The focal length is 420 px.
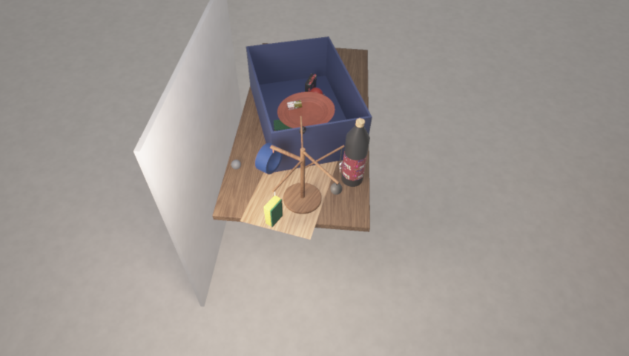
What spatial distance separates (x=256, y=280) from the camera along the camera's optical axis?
2301 millimetres

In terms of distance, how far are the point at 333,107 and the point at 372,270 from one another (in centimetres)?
101.9

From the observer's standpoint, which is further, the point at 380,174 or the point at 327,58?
the point at 380,174

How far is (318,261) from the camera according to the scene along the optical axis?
7.840 ft

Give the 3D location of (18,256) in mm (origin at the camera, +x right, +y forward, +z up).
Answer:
(-1676, 2359, -444)

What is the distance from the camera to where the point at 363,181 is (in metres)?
1.696

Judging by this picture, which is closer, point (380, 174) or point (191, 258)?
point (191, 258)

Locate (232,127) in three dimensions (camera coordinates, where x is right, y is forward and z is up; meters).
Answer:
(-0.497, 2.526, 0.304)

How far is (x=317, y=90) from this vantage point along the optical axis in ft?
6.421

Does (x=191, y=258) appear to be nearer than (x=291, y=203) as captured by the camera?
No

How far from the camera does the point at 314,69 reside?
2106 mm

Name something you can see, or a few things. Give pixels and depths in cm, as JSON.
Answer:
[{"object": "sponge", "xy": [274, 211], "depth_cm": 136.0}, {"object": "plate", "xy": [309, 110], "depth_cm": 184.6}, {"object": "bottle", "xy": [355, 154], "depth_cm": 153.4}, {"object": "box", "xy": [311, 82], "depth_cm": 199.5}]

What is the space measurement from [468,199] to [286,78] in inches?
56.96

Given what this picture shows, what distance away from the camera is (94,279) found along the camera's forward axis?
2.278 metres

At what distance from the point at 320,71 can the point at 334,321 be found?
1.292 meters

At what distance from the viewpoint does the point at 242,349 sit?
2.058 metres

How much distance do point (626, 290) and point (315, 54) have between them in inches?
84.55

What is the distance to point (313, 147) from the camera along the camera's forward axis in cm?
166.1
